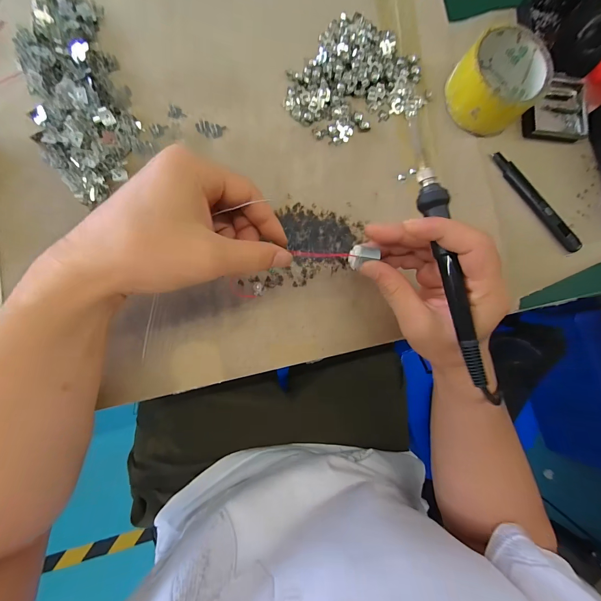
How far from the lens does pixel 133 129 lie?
0.906 ft

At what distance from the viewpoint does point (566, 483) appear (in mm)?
1166

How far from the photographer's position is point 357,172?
0.31m

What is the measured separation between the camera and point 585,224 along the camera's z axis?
343 millimetres

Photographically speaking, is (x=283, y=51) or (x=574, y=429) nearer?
(x=283, y=51)

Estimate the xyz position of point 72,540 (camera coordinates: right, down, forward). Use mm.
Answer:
(-709, 745, 947)

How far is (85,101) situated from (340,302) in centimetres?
28.6

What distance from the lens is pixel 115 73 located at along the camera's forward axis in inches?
10.99

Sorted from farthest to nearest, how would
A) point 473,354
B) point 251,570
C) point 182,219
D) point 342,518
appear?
point 342,518, point 251,570, point 473,354, point 182,219

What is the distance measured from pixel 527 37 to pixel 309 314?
1.139 ft

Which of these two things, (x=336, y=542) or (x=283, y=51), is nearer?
(x=336, y=542)

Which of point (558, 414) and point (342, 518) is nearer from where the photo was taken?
point (342, 518)

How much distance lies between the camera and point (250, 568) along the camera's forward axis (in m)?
0.25

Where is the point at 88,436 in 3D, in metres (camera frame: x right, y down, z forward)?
(-0.176, 0.113, 0.253)

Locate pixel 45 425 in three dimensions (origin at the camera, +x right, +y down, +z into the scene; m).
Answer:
(-0.186, 0.091, 0.223)

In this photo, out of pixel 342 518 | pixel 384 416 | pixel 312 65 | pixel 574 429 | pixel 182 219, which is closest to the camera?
pixel 182 219

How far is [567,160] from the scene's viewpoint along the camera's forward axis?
347 mm

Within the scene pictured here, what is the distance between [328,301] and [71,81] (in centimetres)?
29.4

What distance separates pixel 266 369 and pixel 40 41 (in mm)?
348

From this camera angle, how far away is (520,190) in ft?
1.08

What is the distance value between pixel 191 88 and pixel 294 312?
0.24m

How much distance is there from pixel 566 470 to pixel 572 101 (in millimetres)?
1387

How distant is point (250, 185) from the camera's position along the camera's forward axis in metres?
0.20
